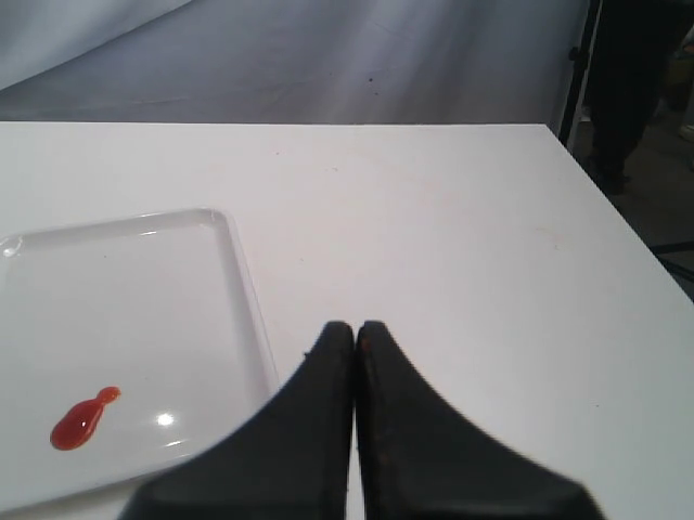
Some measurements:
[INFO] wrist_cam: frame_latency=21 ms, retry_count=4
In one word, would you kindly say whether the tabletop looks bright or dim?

Bright

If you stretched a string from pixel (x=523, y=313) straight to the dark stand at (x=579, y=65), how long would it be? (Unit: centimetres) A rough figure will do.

About 101 centimetres.

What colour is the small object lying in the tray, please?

Dark red

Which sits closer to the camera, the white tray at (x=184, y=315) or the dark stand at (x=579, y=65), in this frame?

The white tray.

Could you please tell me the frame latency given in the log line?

The frame latency is 21 ms.

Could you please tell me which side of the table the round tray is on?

The left, but it's rectangular.

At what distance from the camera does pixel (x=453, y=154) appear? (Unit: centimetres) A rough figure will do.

About 63 centimetres.

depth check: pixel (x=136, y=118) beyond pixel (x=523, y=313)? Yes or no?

Yes.

